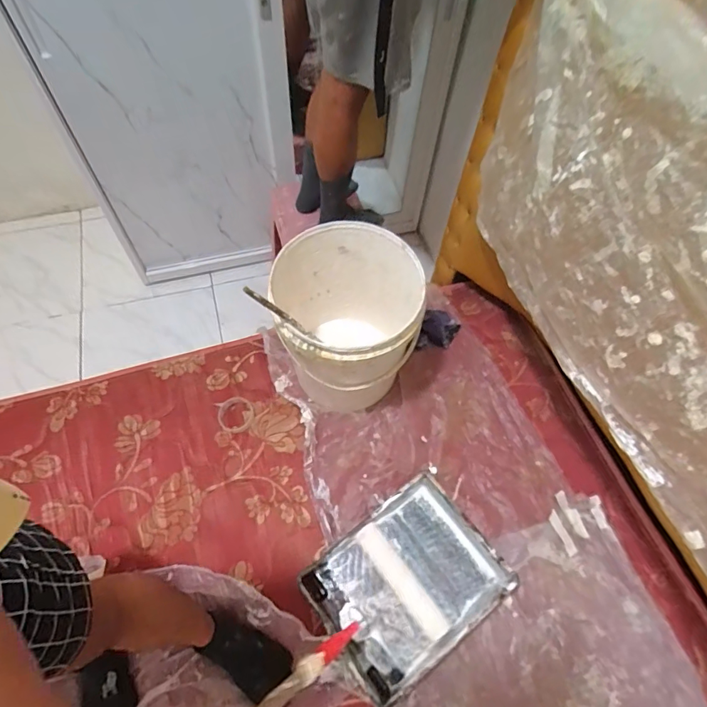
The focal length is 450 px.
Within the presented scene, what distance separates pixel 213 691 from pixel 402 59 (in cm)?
125.1

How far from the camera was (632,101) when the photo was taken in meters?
0.598

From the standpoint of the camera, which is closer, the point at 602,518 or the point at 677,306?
the point at 677,306

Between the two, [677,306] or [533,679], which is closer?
[677,306]

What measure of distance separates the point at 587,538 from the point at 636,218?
684mm

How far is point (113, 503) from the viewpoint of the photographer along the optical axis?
992 millimetres

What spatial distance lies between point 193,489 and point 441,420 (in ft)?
1.947

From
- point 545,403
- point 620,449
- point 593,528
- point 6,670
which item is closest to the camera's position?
point 6,670

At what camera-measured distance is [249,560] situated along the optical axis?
3.139ft

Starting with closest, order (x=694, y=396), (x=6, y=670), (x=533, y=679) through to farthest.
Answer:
1. (x=6, y=670)
2. (x=694, y=396)
3. (x=533, y=679)

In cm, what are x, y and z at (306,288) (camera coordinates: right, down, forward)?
(-11.1, -15.6, 106.1)

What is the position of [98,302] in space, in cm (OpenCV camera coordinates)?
(-93.7, -18.7, 163.8)

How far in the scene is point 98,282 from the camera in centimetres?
164.2

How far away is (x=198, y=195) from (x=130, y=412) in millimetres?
808

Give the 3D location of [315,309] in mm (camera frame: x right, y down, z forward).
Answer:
(-96, -112, 1134)

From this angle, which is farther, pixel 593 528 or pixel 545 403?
pixel 545 403

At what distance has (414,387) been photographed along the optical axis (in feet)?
3.645

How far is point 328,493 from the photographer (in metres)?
0.998

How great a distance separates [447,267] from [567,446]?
0.557 meters

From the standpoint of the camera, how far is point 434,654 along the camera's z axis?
0.821 metres

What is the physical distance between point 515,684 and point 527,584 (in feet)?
0.569

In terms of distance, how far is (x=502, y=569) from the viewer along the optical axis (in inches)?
34.56

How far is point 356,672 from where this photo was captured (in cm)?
80.8
